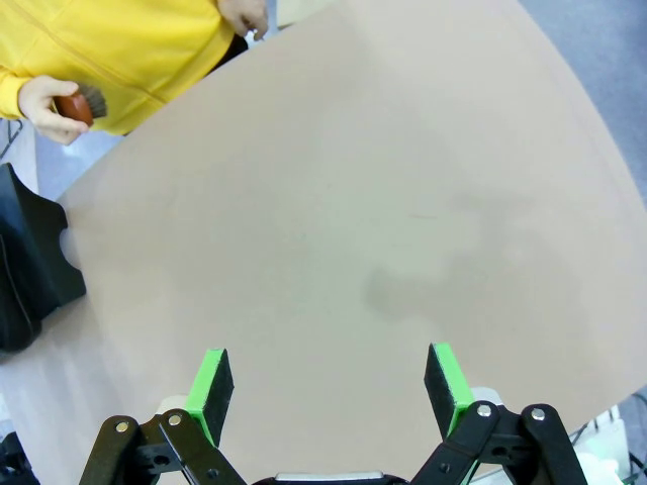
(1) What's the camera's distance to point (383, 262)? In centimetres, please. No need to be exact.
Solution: 38
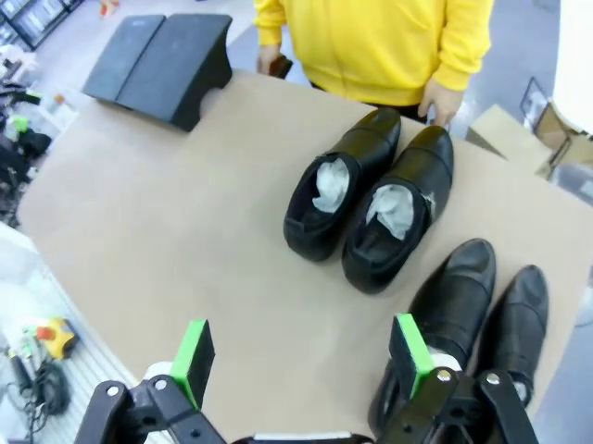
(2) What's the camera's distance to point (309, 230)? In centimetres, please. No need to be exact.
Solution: 39
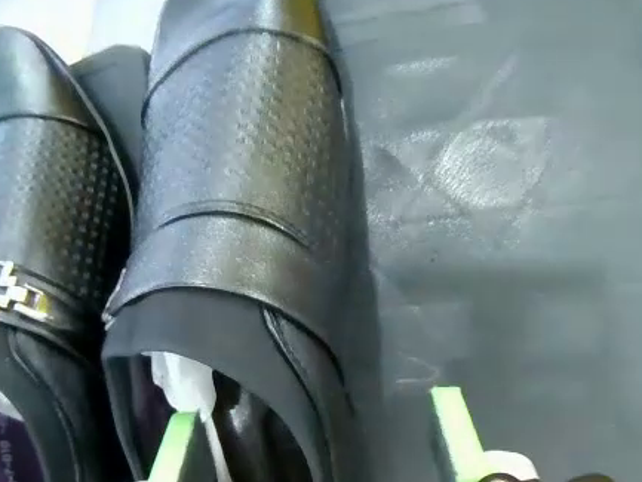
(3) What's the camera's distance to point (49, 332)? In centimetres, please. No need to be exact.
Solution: 17
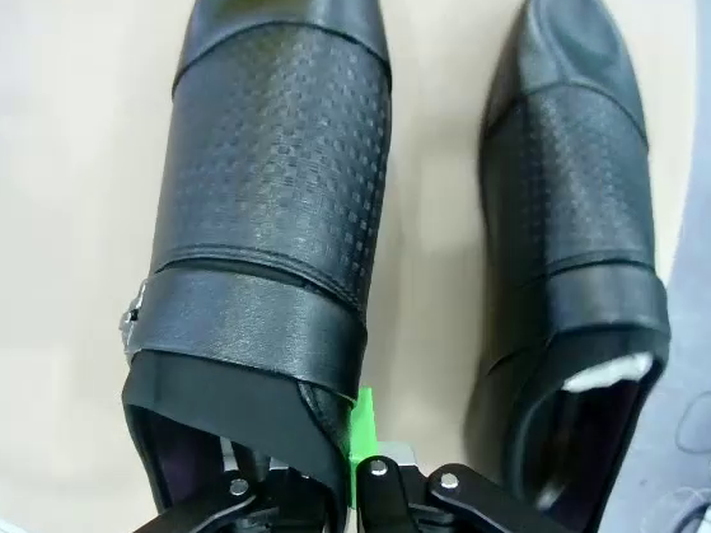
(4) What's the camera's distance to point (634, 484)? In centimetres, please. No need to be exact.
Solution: 125
